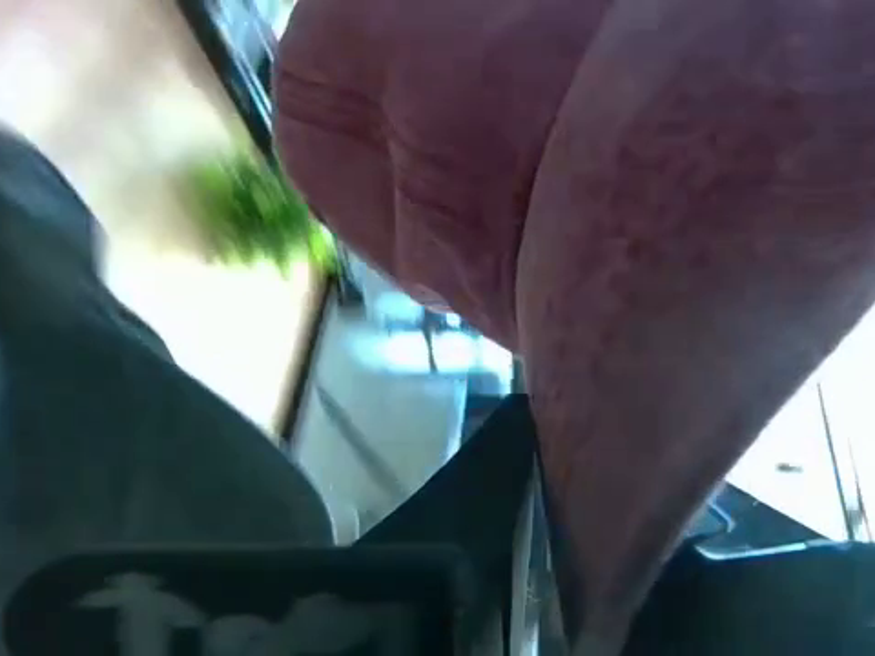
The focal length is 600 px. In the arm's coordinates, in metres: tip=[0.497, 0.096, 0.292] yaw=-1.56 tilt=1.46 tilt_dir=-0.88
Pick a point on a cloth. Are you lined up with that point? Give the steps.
Cloth: pixel (660, 237)
Where the gripper would land if lowered vertically: left of the image
Gap right in the image ≈ -0.038 m (as if seen from straight overhead; perspective puts the point's pixel right of the landing spot)
Gap up in the image ≈ 0.018 m
Image right, in the arm's axes = (cos(yaw), sin(yaw)) = (cos(-1.56), sin(-1.56)) = (0.011, -1.000)
Image up, in the arm's axes = (-sin(yaw), cos(yaw)) = (1.000, 0.011)
Move = gap right × image right + gap up × image up = -0.038 × (0.011, -1.000) + 0.018 × (1.000, 0.011) = (0.018, 0.038) m
Target = tip + move = (0.497, 0.096) + (0.018, 0.038) = (0.515, 0.134) m
Distance to move = √(0.018² + 0.038²) = 0.042 m
Lined up (within 0.02 m)? 0.042 ≥ 0.02, so no
